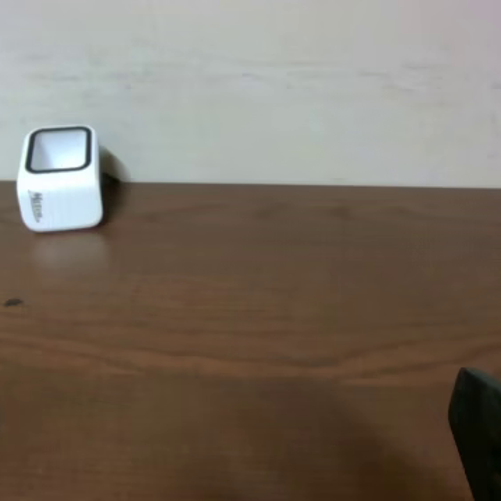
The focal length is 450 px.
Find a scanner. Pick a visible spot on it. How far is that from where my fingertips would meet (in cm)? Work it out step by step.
Where the fingertips would meet: pixel (214, 414), depth ≈ 9.5 cm
Scanner: pixel (61, 177), depth ≈ 48.3 cm
Forward = object depth - fingertip depth = 48.3 - 9.5 = 38.8 cm
Right of the fingertips ≈ -16.4 cm
Down from the fingertips ≈ -11.1 cm
Distance = √(forward² + right² + down²) = √(38.8² + (-16.4)² + (-11.1)²) = 43.6 cm
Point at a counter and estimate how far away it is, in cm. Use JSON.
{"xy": [333, 320], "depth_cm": 37.0}
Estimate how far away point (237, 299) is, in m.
0.396
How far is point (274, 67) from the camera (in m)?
0.536
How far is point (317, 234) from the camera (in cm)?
49.2
